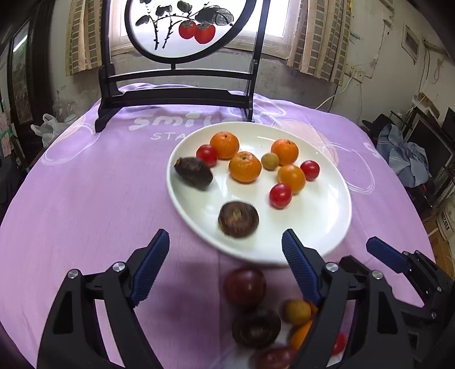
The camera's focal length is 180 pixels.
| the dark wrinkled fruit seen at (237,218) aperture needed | 4.1 cm |
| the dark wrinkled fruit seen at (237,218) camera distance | 17.0 cm |
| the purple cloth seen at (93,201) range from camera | 18.7 cm |
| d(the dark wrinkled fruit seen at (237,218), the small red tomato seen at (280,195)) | 6.5 cm |
